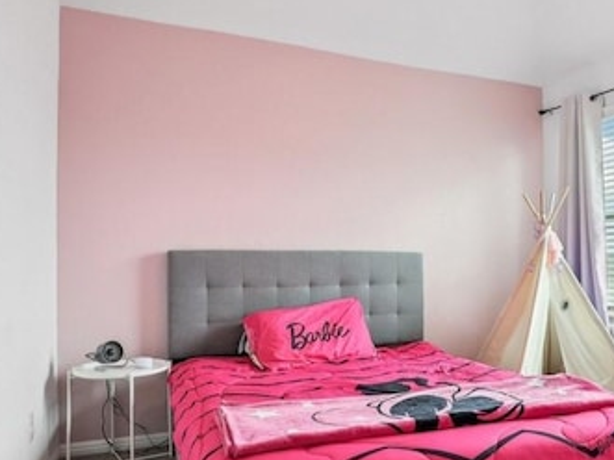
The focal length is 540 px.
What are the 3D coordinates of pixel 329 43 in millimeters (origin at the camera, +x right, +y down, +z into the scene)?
(175, -1197, 3635)

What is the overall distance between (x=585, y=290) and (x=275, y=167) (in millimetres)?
2238

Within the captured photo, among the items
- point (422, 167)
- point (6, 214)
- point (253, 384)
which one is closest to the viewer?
point (6, 214)

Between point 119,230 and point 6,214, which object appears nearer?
point 6,214

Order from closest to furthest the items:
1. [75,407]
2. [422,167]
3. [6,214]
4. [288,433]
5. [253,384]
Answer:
[288,433], [6,214], [253,384], [75,407], [422,167]

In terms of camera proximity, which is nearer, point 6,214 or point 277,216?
point 6,214

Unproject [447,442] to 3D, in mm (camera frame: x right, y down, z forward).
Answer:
(415, 624, 1507)

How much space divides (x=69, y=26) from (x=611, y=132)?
11.2 feet

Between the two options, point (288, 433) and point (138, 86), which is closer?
point (288, 433)

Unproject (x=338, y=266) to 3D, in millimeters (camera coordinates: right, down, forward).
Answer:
(225, 240, 3519)

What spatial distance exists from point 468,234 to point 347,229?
95 cm

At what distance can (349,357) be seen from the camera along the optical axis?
3078 millimetres

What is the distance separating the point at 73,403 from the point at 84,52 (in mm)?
1920

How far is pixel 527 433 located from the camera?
154cm

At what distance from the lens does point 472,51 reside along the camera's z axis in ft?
12.3

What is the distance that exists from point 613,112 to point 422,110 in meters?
1.32

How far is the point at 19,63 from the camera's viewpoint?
230cm

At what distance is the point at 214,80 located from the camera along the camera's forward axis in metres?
3.48

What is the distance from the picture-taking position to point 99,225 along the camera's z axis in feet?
10.7

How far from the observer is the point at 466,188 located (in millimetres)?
3915

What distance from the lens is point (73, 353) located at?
3192 millimetres

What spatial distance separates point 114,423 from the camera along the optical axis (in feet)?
10.5

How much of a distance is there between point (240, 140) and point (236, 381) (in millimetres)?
1559
